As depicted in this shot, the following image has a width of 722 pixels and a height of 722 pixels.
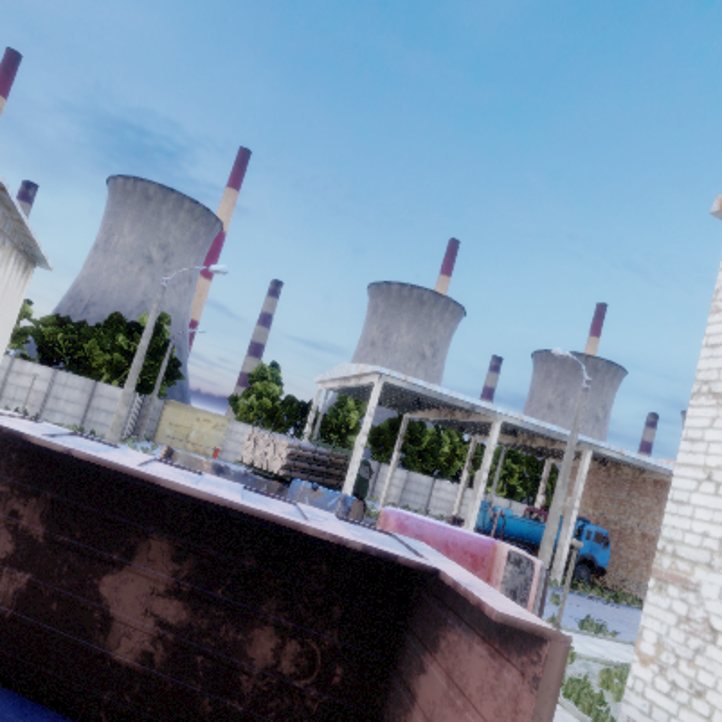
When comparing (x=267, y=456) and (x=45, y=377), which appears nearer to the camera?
(x=267, y=456)

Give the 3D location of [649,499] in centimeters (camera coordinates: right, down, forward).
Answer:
(1858, 910, 3672)

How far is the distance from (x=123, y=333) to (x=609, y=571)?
1601 inches

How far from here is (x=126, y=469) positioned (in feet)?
17.4

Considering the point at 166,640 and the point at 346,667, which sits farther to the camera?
the point at 166,640

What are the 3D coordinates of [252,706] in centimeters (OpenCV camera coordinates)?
(-114, 367, 589)

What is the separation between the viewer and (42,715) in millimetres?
6165

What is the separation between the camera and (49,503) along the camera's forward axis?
6894 mm

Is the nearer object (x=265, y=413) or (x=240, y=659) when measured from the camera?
(x=240, y=659)

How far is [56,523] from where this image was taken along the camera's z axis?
6.82 m

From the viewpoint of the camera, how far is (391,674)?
5.61 metres

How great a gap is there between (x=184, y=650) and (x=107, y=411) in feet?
127

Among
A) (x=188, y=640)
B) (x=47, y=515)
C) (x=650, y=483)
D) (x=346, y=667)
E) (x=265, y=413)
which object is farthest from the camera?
(x=265, y=413)

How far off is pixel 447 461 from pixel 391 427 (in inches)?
347

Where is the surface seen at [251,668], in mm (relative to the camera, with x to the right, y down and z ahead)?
(-1176, 3311, 5982)

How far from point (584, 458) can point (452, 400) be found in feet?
29.3

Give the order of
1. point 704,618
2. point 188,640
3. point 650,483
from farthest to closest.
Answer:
point 650,483 > point 704,618 > point 188,640

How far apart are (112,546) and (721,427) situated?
10.8 meters

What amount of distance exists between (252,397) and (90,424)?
86.7 feet

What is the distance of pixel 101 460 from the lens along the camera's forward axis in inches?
211

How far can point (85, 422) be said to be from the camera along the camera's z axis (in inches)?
1609

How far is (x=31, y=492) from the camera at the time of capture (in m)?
6.97

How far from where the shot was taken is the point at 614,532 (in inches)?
1512
